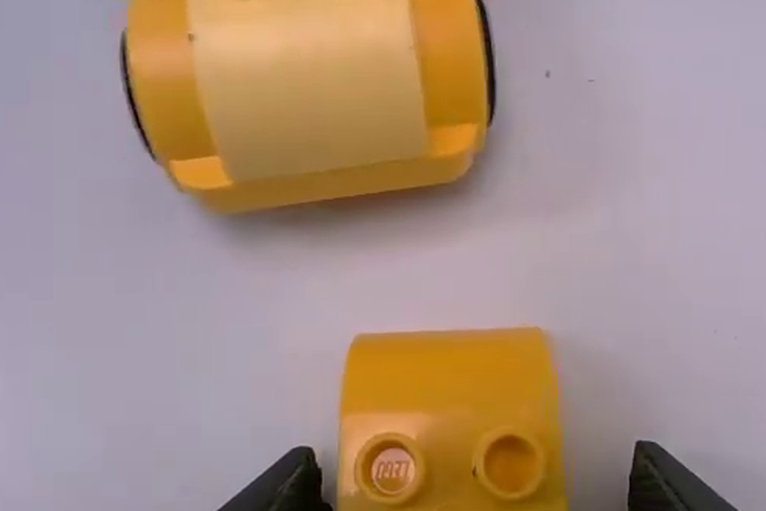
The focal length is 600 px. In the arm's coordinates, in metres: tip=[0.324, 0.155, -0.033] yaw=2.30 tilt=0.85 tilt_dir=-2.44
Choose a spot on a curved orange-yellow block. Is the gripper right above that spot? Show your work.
Curved orange-yellow block: pixel (453, 499)
Spot straight below the gripper: (477, 479)
Error right in the picture ≈ -0.003 m
Error up in the picture ≈ -0.003 m
Picture right, in the arm's axes = (cos(yaw), sin(yaw)) = (cos(2.30), sin(2.30)) = (-0.666, 0.746)
Picture up, in the arm's axes = (-sin(yaw), cos(yaw)) = (-0.746, -0.666)
Move = error right × picture right + error up × picture up = -0.003 × (-0.666, 0.746) + (-0.003) × (-0.746, -0.666) = (0.004, 0.000) m
New position = tip + move = (0.324, 0.155) + (0.004, 0.000) = (0.328, 0.155) m
Length of the move = √(0.004² + 0.000²) = 0.004 m
Lined up (within 0.02 m)? 0.004 < 0.02, so yes
